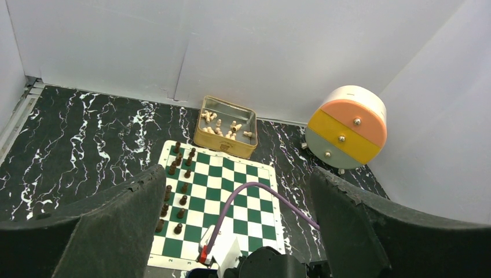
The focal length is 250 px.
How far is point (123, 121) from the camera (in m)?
0.689
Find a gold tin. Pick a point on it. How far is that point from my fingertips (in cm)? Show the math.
Where the fingertips would meet: pixel (236, 171), depth ≈ 14.9 cm
Gold tin: pixel (223, 142), depth ≈ 71.9 cm
Forward = object depth − fingertip depth = 71.9 − 14.9 = 57.0 cm
Right of the fingertips ≈ -4.8 cm
Down from the fingertips ≈ -1.6 cm
Straight-line distance = √(forward² + right² + down²) = √(57.0² + (-4.8)² + (-1.6)²) = 57.2 cm
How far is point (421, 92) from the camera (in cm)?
86.1
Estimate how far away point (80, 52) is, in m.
0.665
